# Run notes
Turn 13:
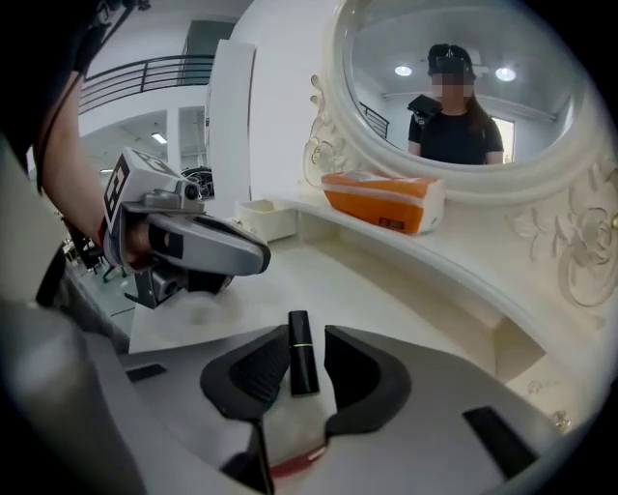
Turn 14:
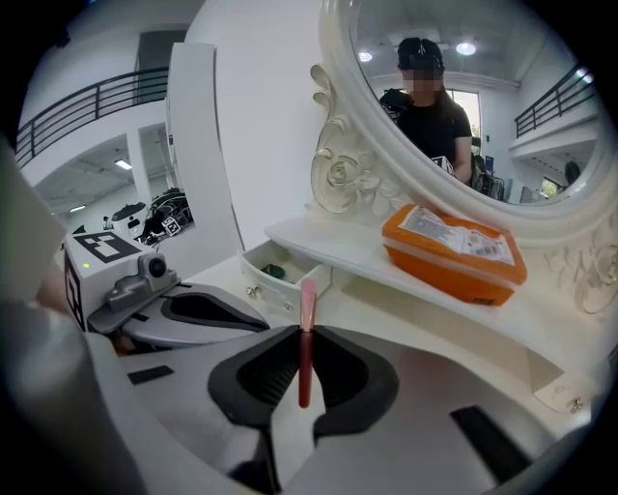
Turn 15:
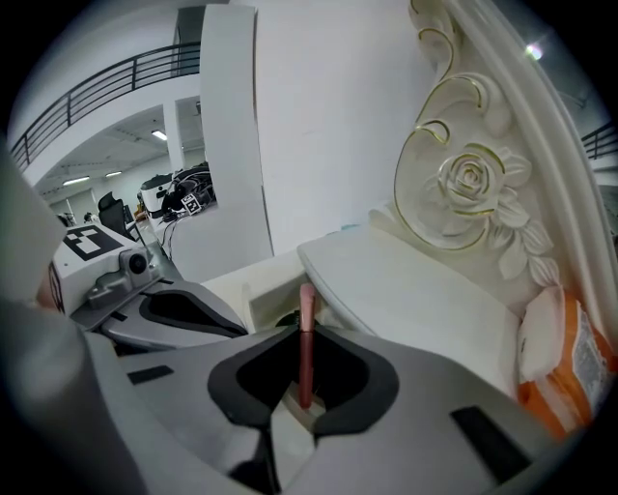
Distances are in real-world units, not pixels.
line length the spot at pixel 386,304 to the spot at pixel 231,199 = 80 cm
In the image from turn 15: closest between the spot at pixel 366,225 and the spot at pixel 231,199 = the spot at pixel 366,225
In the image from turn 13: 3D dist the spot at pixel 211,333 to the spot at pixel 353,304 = 17 cm
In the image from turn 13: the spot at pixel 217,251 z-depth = 10 cm
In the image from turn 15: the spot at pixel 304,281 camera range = 17 cm
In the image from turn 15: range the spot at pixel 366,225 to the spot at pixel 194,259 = 89 cm
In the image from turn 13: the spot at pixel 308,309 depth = 16 cm
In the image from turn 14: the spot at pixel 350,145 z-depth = 22 cm
